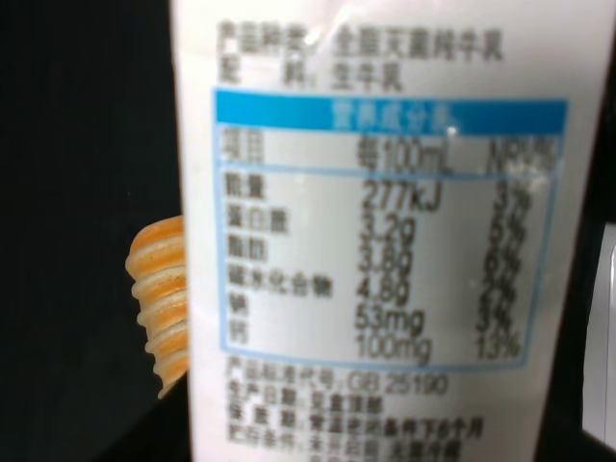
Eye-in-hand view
Depth estimate for the point at (120,105), please.

42.4 centimetres

Which object has the greater depth, the point at (177,320) or the point at (57,257)?

the point at (57,257)

What margin of depth does the point at (71,39) have over the point at (94,404)?

7.6 centimetres

I need the actual distance from the point at (114,272) to the point at (57,257), not the on-screen one.

4.0 centimetres

Quick one: depth of the point at (30,112)?

42.3 centimetres

